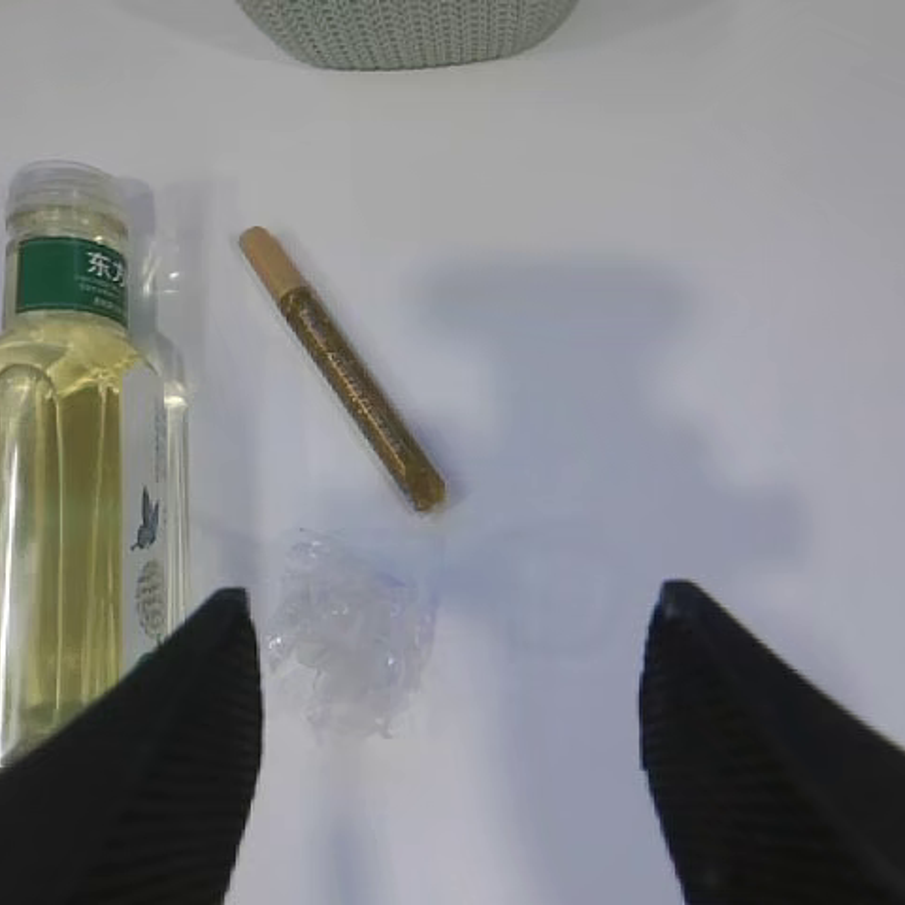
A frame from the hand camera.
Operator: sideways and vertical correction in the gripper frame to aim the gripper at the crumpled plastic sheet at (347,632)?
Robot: 31 mm to the left and 127 mm down.
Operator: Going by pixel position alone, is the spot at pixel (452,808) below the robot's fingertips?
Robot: Yes.
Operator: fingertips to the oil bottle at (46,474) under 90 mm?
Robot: No.
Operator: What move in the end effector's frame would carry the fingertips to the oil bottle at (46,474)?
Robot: 120 mm to the left, 60 mm down and 156 mm forward.
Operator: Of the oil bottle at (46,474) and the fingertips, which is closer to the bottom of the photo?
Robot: The fingertips.
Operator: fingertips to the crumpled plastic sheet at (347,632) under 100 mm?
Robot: No.
